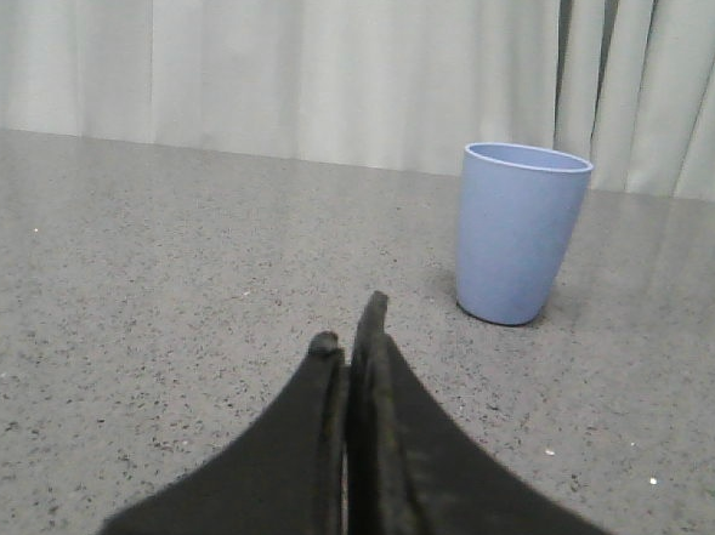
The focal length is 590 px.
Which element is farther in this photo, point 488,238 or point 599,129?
point 599,129

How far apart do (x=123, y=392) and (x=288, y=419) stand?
0.22 meters

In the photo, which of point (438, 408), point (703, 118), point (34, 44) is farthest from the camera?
point (703, 118)

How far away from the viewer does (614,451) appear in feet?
0.92

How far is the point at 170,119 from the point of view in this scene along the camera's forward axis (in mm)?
751

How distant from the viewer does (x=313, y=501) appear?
0.209 feet

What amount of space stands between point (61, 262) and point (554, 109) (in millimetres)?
605

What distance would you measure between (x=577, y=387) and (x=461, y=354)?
0.209ft

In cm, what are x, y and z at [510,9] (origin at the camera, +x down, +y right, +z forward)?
(-31.3, 18.5, 71.0)

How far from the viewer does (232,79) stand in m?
0.73

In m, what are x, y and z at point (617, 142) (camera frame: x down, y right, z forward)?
(-0.166, 0.345, 0.788)

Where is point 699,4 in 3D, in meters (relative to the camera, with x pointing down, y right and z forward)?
(-0.324, 0.422, 0.723)

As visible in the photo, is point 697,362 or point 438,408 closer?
point 438,408

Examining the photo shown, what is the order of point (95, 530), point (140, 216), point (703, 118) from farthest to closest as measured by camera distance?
point (703, 118)
point (140, 216)
point (95, 530)

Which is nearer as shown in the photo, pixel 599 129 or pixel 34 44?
pixel 34 44

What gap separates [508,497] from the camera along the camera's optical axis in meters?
0.07

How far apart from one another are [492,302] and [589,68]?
19.59 inches

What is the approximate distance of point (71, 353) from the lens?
0.998ft

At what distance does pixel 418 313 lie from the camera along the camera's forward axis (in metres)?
0.39

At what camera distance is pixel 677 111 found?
0.77 metres

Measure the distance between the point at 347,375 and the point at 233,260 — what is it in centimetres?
33.5

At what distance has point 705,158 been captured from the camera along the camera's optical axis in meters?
0.80

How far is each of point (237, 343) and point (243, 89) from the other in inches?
19.51
